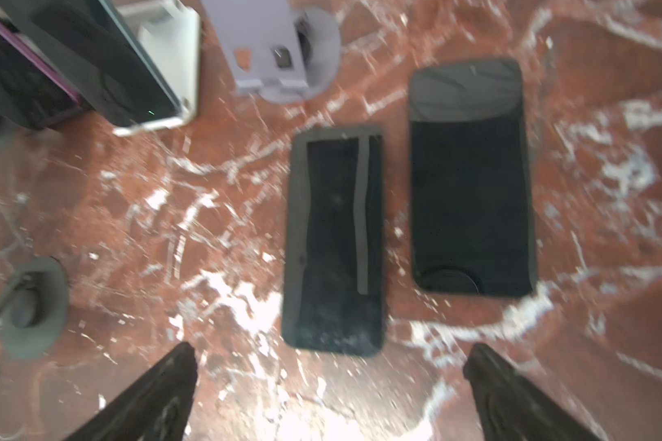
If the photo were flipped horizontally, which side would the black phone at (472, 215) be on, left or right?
left

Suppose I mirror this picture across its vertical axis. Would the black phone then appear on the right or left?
left

